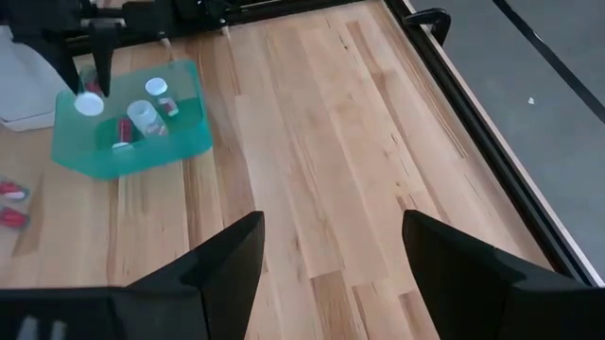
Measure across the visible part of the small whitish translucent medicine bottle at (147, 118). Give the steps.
Actual span ≈ 3.3 cm
Edges: (136, 127), (157, 112)
Span in the image = √((157 − 136)² + (127 − 112)²) = 26 px
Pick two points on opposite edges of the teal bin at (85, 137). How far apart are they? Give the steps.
Actual span ≈ 13.1 cm
Edges: (114, 78), (139, 170)
Span in the image = √((139 − 114)² + (170 − 78)²) = 95 px
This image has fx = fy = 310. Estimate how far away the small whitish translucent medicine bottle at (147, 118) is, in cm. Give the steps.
Distance = focal length × actual span / span in the image = 310 × 3.3 / 26 = 39.3 cm
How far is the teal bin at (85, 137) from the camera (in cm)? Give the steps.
Distance = focal length × actual span / span in the image = 310 × 13.1 / 95 = 42.7 cm
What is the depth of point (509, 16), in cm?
181.1
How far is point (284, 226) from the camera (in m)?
0.379
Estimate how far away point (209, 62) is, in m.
0.513
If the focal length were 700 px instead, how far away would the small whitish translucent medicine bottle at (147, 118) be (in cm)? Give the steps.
Distance = focal length × actual span / span in the image = 700 × 3.3 / 26 = 88.8 cm
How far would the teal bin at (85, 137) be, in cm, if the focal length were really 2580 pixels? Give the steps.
Distance = focal length × actual span / span in the image = 2580 × 13.1 / 95 = 355.8 cm
